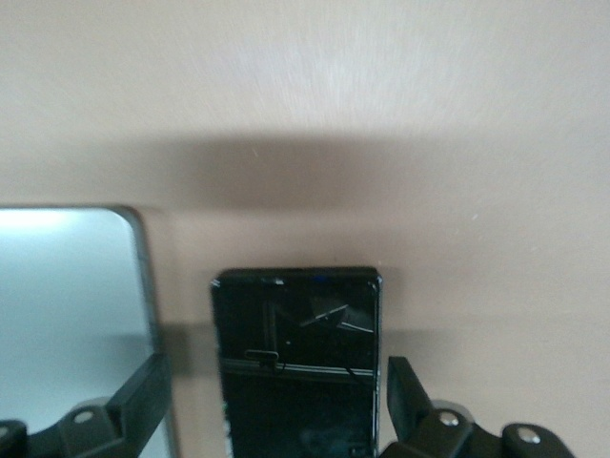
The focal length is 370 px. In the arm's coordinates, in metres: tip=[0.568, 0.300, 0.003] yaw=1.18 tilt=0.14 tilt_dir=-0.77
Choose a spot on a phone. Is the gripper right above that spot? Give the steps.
Phone: pixel (297, 329)
Where the gripper would land: (283, 364)
Offset right in the image ≈ 0.007 m
Offset up in the image ≈ 0.023 m
Image right, in the arm's axes = (cos(yaw), sin(yaw)) = (cos(1.18), sin(1.18)) = (0.381, 0.925)
Image up, in the arm's axes = (-sin(yaw), cos(yaw)) = (-0.925, 0.381)
Move = offset right * image right + offset up * image up = 0.007 * (0.381, 0.925) + 0.023 * (-0.925, 0.381) = (-0.019, 0.015) m
New position = tip + move = (0.568, 0.300) + (-0.019, 0.015) = (0.549, 0.315) m
Distance to move = sqrt((-0.019)^2 + 0.015^2) = 0.024 m
Lined up (within 0.02 m)? 0.024 >= 0.02, so no
